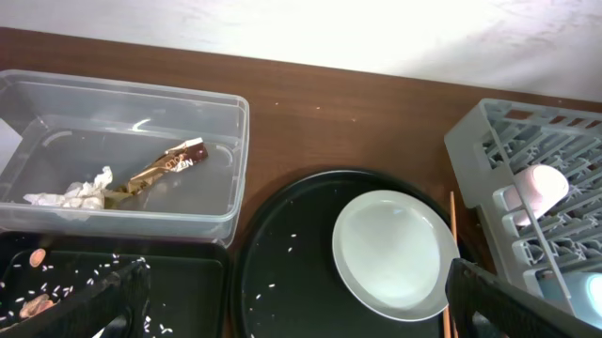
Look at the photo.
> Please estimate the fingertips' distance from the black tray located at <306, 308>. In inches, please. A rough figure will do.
13
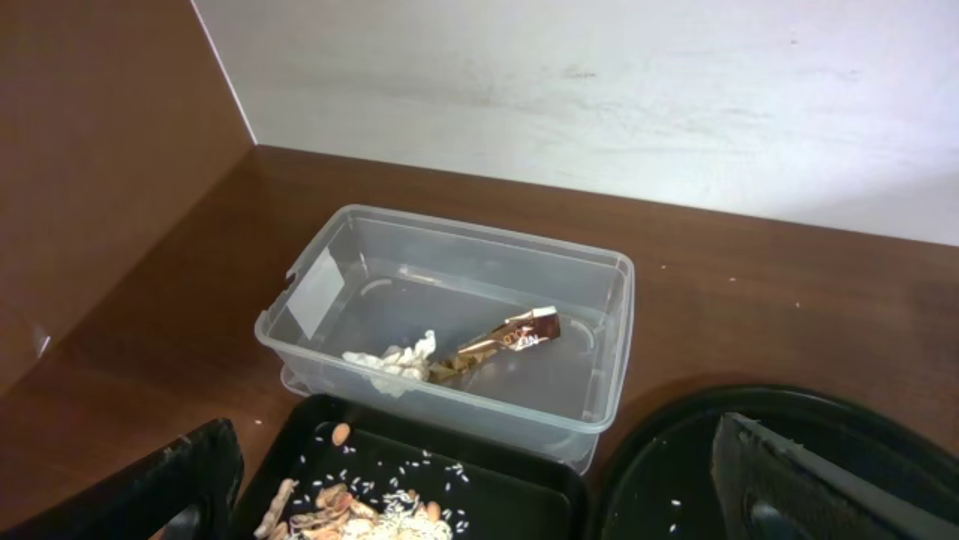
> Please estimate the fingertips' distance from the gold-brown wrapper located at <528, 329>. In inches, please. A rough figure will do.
16
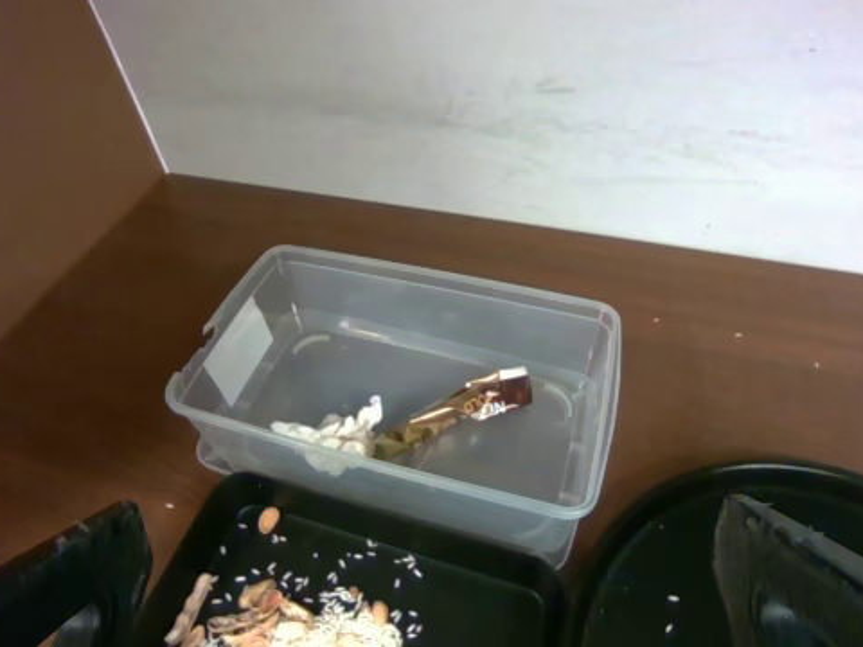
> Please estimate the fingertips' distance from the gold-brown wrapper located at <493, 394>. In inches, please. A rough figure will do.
16
